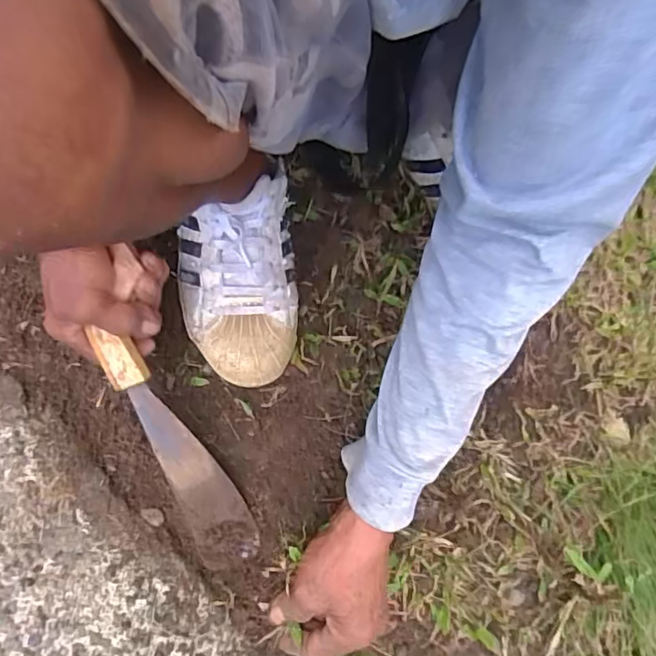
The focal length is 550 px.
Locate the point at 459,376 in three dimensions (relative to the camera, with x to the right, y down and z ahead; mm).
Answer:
(84, 33, 368)

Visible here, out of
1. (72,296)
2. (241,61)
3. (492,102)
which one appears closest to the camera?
(241,61)

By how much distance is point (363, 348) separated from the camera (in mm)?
514

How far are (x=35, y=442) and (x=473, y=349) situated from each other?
0.384 meters

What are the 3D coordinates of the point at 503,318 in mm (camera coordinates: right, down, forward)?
(106, -4, 356)

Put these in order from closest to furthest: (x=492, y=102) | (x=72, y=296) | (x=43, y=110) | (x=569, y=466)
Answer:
1. (x=43, y=110)
2. (x=492, y=102)
3. (x=72, y=296)
4. (x=569, y=466)

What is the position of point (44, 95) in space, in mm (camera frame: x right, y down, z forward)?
(-62, -51, 116)

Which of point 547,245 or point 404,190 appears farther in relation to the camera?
point 404,190

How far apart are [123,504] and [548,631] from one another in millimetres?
377

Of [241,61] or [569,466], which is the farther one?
[569,466]

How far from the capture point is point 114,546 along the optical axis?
17.67 inches

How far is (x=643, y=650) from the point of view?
0.443m

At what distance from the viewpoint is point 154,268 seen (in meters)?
0.423

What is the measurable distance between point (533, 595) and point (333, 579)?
20.0 cm

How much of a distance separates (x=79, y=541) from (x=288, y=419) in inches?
8.45

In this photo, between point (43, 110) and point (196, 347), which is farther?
point (196, 347)

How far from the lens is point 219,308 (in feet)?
1.547

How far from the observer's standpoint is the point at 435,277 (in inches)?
14.64

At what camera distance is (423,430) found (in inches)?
14.92

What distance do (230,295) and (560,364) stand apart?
315 mm

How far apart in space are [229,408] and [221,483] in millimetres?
69

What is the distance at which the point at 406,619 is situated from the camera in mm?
454

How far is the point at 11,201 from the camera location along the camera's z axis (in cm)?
13.2
